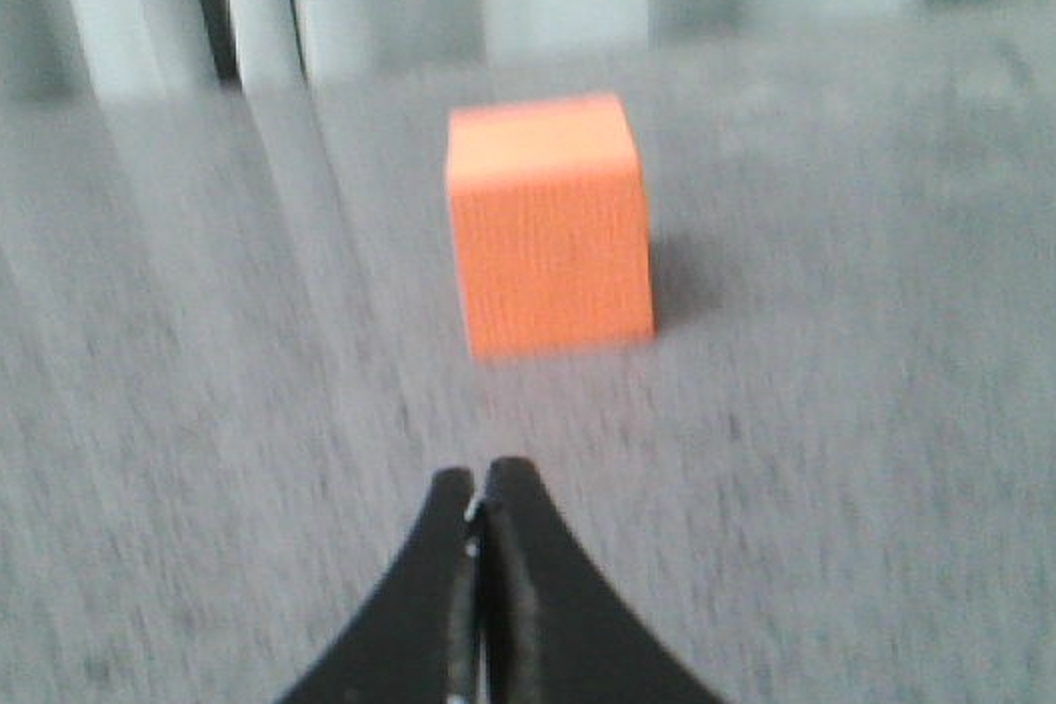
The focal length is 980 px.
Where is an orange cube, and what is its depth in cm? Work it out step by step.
Position in the image: (551, 221)
Edges: (455, 236), (647, 212)
Size in pixels = sqrt((647 - 455)^2 + (236 - 212)^2) = 193 px
Real size ≈ 5.8 cm
Distance = focal length * real size / size in pixels = 980 * 5.8 / 193 = 29.5 cm
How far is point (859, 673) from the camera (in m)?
0.194
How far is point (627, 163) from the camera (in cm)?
29.1
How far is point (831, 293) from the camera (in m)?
0.328
